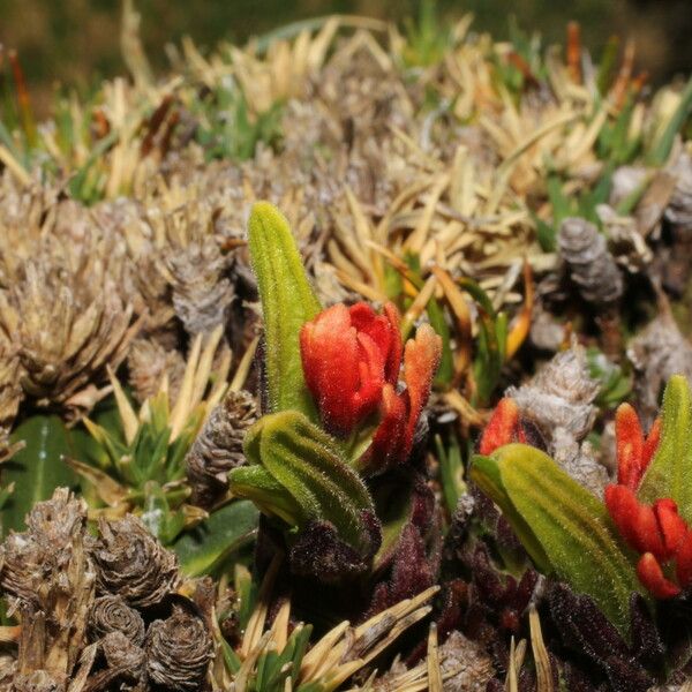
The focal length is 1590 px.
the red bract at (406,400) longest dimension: 14 millimetres
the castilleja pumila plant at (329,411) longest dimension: 35 millimetres
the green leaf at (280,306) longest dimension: 19 millimetres
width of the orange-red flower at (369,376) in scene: 12 millimetres
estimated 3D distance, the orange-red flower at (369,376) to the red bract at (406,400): 6 millimetres
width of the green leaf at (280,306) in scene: 5 millimetres
